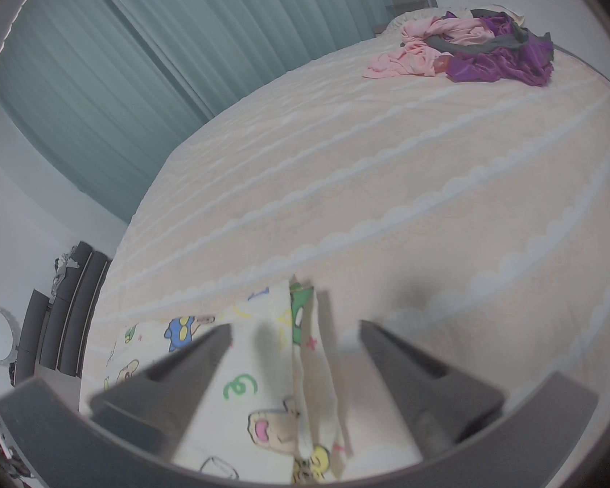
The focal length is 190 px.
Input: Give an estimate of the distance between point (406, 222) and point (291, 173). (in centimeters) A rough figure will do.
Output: 15
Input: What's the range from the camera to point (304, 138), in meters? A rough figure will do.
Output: 0.26
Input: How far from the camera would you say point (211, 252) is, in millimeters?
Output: 215
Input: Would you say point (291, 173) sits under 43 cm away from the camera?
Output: yes
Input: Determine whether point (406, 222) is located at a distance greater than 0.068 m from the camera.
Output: yes
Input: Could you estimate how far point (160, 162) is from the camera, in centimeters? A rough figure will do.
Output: 128
